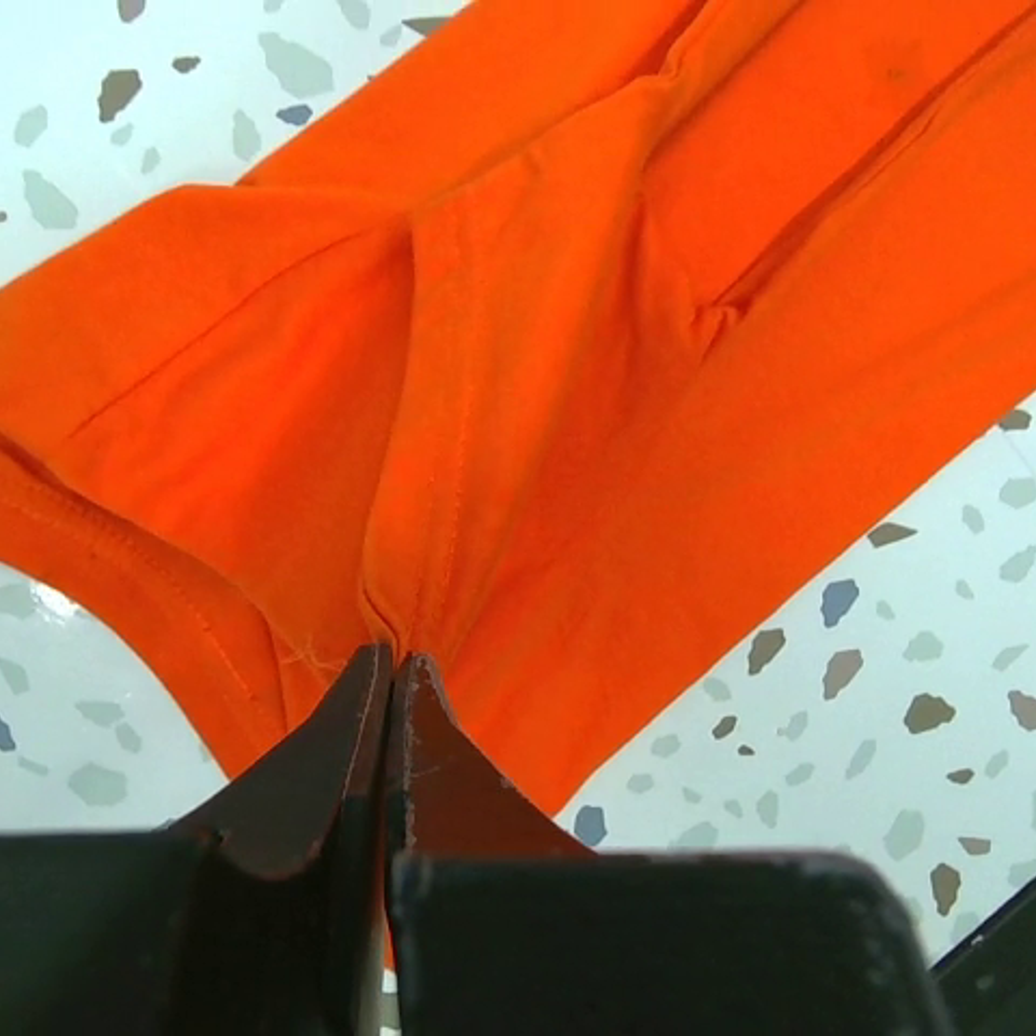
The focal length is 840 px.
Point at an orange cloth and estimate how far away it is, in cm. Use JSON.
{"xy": [544, 365], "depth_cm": 24.1}
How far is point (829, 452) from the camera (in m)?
0.293
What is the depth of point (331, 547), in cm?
26.1
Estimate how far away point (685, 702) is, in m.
0.302
